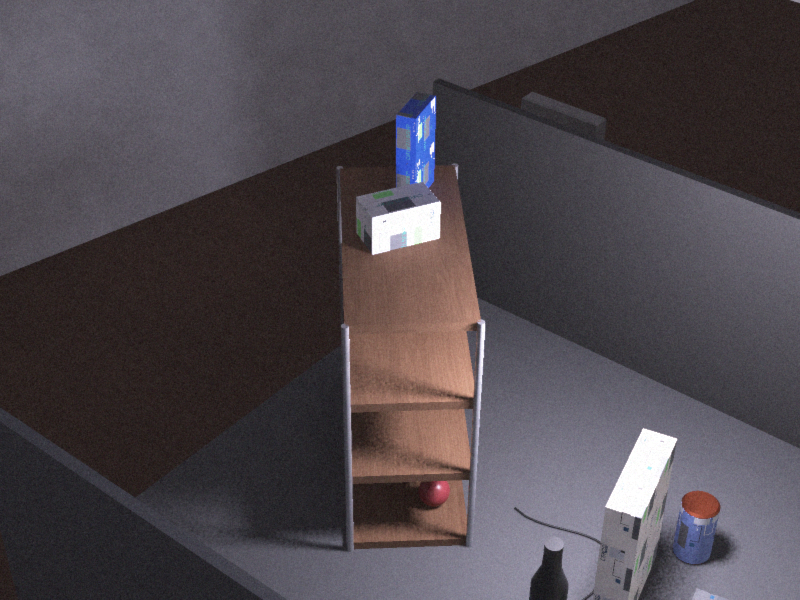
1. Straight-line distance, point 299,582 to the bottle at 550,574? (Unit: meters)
0.46 m
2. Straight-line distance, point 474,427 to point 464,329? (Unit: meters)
0.20 m
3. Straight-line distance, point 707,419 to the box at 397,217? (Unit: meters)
0.85 m
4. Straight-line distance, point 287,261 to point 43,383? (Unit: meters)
0.97 m
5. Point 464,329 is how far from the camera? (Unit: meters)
2.04 m
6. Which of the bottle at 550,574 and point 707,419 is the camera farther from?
point 707,419
